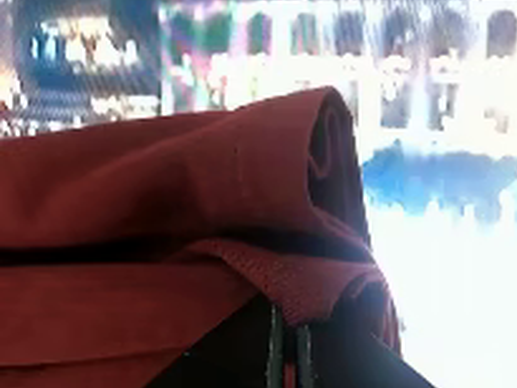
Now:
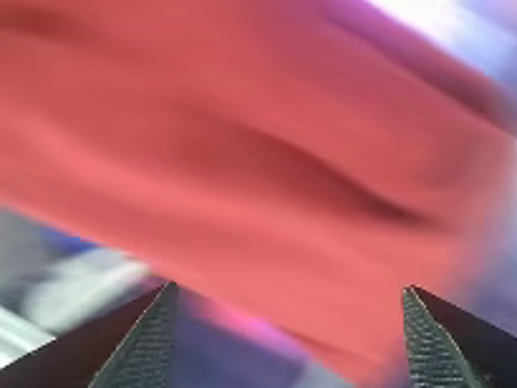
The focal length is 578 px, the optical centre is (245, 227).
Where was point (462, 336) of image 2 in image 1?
on the gripper
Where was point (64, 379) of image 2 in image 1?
on the gripper
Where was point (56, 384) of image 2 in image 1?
on the gripper
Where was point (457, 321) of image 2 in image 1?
on the gripper
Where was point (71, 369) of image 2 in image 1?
on the gripper
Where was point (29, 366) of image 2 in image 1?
on the gripper
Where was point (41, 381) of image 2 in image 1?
on the gripper
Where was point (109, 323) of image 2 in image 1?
on the gripper
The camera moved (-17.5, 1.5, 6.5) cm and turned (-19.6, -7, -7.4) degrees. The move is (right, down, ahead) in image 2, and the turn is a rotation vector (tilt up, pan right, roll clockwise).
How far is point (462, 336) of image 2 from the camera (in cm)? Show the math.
In image 1: it moves with the camera, so can't triangulate
Depth by eye ≈ 13.8 cm
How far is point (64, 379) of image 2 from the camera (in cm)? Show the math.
In image 1: it moves with the camera, so can't triangulate
Depth by eye ≈ 11.5 cm
